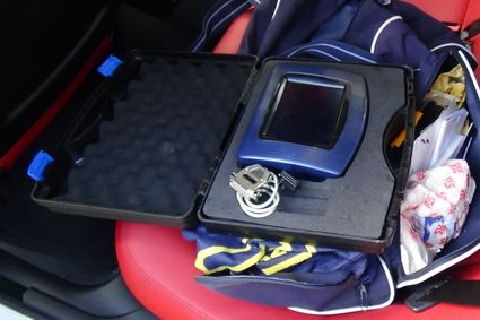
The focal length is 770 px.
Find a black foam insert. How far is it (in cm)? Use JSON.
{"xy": [158, 136], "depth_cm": 117.4}
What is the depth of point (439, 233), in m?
1.090
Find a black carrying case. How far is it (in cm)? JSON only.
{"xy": [191, 146], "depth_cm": 115.6}
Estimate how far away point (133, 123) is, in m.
1.194
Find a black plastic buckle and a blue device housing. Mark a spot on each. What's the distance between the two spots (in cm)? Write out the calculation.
Black plastic buckle: at (422, 293), depth ≈ 105.1 cm
Blue device housing: at (303, 152), depth ≈ 104.9 cm
Offset across the image ≈ 25.3 cm
Depth offset = 105.1 − 104.9 = 0.2 cm
Straight-line distance = √(offset across the image² + depth offset²) = √(25.3² + 0.2²) = 25.3 cm
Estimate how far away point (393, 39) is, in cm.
121.6
